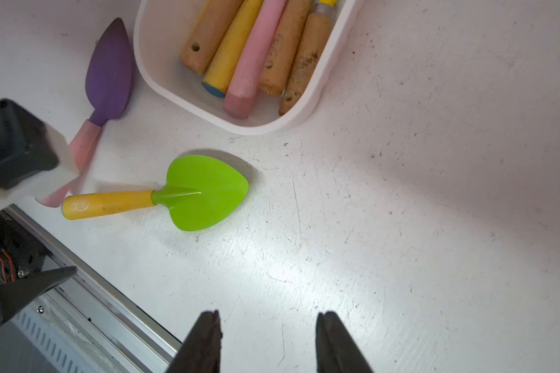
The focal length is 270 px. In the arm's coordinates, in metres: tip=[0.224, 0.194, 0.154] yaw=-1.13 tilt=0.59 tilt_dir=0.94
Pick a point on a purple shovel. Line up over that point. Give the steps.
Purple shovel: at (109, 71)
Spot straight below the gripper: (326, 245)
Error right in the image ~ -0.241 m
Error up in the image ~ 0.170 m
Image right, in the arm's axes = (cos(yaw), sin(yaw)) = (cos(-1.13), sin(-1.13)) = (0.427, -0.904)
Image up, in the arm's axes = (-sin(yaw), cos(yaw)) = (0.904, 0.427)
Move = error right * image right + error up * image up = -0.241 * (0.427, -0.904) + 0.170 * (0.904, 0.427) = (0.051, 0.290) m
Target = tip + move = (0.224, 0.194) + (0.051, 0.290) = (0.275, 0.484) m
Distance to move = sqrt(0.051**2 + 0.290**2) = 0.294 m
Lined up already (within 0.02 m)? 0.294 >= 0.02, so no
